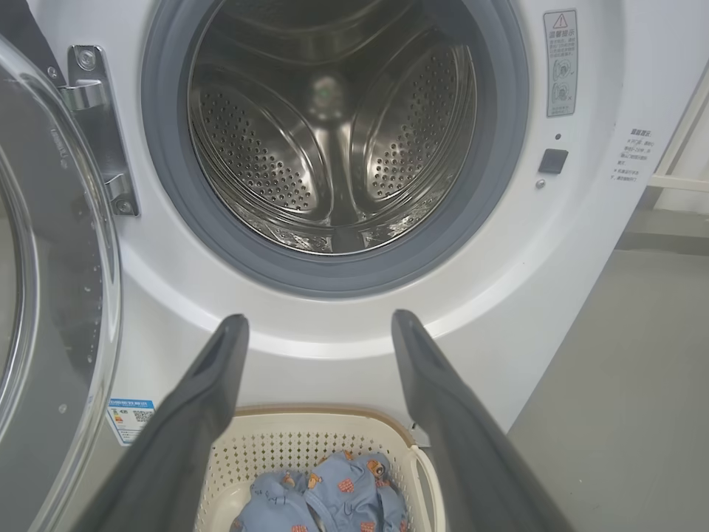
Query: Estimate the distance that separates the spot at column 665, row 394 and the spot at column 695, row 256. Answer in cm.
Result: Around 85.4 cm
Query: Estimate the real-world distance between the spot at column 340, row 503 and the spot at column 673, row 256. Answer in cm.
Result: Around 143.6 cm
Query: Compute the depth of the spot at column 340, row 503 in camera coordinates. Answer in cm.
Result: Around 44.0 cm
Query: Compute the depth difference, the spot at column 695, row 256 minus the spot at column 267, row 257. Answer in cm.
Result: Around 92.4 cm
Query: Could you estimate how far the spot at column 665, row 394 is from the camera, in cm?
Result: Around 74.7 cm
